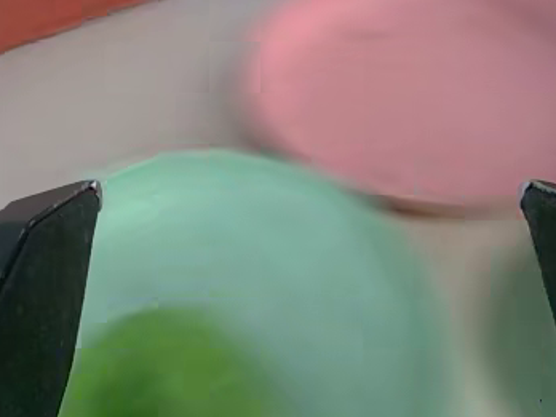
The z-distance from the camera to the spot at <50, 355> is 7.8cm.
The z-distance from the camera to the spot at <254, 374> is 23.2cm.
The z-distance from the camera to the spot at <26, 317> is 7.2cm.
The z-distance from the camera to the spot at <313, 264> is 25.3cm.
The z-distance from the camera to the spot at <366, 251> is 24.7cm.
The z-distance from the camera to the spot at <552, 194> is 9.5cm.
